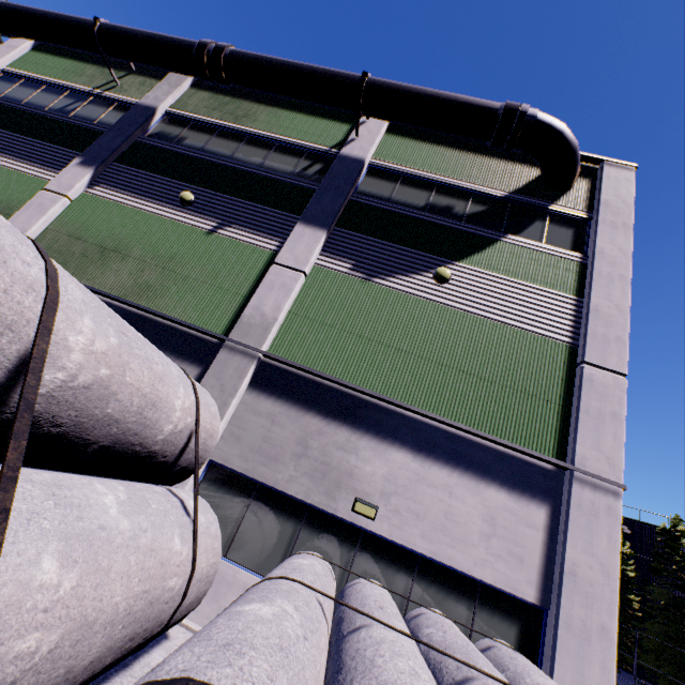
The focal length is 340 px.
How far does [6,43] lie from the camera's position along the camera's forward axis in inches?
574

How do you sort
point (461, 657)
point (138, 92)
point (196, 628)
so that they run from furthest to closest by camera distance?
point (138, 92) → point (196, 628) → point (461, 657)

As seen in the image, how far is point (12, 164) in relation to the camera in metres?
11.5

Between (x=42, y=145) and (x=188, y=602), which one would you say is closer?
(x=188, y=602)

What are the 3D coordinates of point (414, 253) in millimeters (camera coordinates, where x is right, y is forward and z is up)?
(2030, 9625, 2512)

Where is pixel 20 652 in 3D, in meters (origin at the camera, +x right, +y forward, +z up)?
(-2.09, 2.22, -2.01)

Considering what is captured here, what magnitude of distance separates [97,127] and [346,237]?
10.3 m

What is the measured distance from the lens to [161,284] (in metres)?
9.26

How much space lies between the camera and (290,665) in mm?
2033

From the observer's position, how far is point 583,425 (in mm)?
7270

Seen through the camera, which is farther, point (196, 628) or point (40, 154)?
point (40, 154)

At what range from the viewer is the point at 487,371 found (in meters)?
8.05

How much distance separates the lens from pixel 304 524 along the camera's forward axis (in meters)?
6.81

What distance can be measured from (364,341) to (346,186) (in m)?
5.22

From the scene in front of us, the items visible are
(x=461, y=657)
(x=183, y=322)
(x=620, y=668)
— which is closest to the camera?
(x=461, y=657)

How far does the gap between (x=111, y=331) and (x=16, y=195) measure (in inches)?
453

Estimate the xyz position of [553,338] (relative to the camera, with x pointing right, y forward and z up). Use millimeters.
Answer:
(5188, 8406, 92)

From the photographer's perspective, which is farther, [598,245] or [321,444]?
[598,245]

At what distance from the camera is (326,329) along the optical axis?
8594 mm

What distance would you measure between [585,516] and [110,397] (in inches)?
320

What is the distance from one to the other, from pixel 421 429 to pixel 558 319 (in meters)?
4.63

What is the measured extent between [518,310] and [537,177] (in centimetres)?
525

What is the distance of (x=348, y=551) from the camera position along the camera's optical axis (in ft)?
21.7
